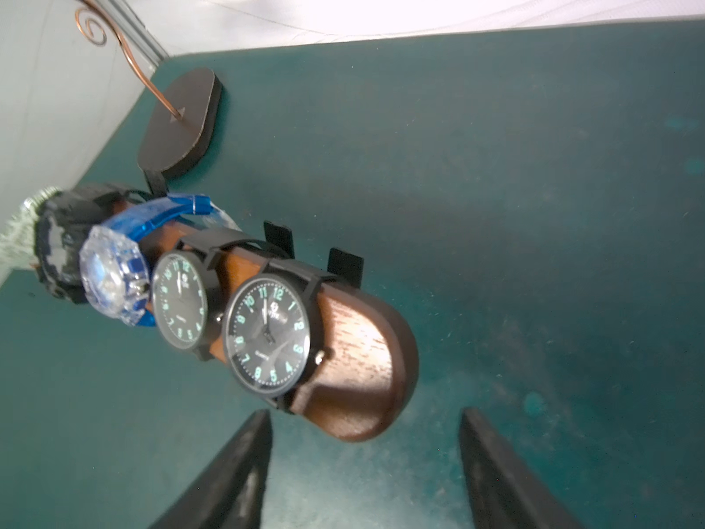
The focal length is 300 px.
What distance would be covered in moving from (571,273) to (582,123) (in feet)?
0.480

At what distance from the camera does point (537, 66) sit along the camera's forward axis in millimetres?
314

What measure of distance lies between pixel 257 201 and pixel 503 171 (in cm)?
28.3

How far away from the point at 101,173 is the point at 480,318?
664 mm

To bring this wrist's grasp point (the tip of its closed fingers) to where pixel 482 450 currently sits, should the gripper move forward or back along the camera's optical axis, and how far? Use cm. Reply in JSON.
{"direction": "back", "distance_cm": 1.9}

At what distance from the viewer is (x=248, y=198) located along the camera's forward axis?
38.6cm

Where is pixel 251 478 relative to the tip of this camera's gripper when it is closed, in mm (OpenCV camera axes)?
(-31, 7, -11)

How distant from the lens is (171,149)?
455 mm

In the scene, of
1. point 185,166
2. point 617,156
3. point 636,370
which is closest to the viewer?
point 636,370

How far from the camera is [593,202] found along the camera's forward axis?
24.1cm

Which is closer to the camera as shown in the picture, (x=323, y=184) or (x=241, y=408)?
(x=241, y=408)

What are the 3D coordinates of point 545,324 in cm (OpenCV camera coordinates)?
(14.5, 4.2, 21.9)

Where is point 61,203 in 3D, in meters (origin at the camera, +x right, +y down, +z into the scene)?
(-0.168, -0.033, 0.176)

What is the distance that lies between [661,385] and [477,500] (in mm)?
191

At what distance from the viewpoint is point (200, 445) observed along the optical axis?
0.273m

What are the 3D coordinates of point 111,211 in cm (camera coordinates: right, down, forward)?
(-14.5, -3.0, 18.2)

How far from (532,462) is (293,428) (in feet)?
0.577

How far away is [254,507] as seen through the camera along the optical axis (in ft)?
0.282

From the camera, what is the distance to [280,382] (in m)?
0.104

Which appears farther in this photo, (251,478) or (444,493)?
(444,493)

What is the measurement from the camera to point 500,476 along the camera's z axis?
0.068m

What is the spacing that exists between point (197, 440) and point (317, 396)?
23.8 cm

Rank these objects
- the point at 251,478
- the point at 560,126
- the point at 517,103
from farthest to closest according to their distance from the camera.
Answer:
1. the point at 517,103
2. the point at 560,126
3. the point at 251,478

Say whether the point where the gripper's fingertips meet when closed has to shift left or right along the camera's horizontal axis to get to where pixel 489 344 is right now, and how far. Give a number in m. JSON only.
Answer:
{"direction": "right", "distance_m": 0.103}

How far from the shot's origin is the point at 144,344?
1.129ft

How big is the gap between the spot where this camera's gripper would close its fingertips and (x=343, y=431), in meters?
0.010

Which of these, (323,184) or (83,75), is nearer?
(323,184)
